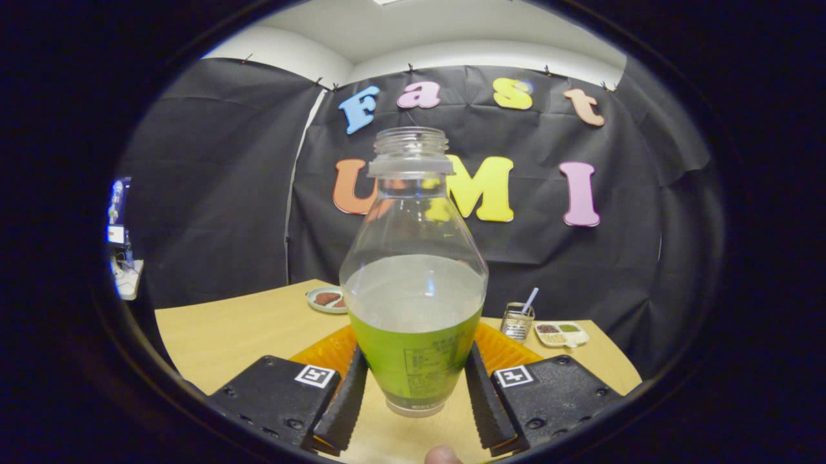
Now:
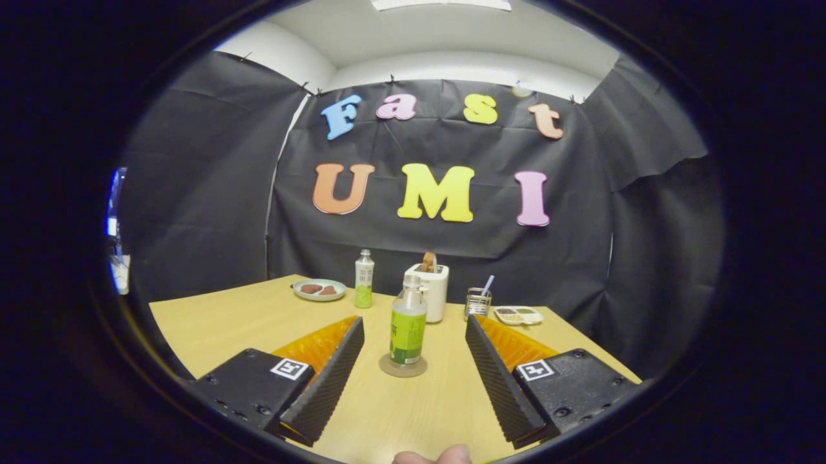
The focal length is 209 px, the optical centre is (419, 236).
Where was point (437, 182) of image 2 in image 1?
[471, 175]
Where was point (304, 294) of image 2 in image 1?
[317, 306]
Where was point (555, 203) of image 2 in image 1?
[604, 199]
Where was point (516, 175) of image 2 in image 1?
[561, 166]
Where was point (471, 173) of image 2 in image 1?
[509, 164]
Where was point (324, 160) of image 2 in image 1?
[344, 156]
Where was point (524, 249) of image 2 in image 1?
[571, 253]
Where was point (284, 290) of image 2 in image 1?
[299, 298]
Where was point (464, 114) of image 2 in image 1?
[495, 99]
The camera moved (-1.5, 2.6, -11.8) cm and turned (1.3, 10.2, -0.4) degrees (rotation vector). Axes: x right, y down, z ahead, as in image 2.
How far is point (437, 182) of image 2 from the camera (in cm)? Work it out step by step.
In image 1: (471, 175)
Lens distortion: too large to triangulate
Depth ≈ 85.8 cm
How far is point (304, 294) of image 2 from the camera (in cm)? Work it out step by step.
In image 1: (317, 306)
Lens distortion: too large to triangulate
Depth ≈ 60.7 cm
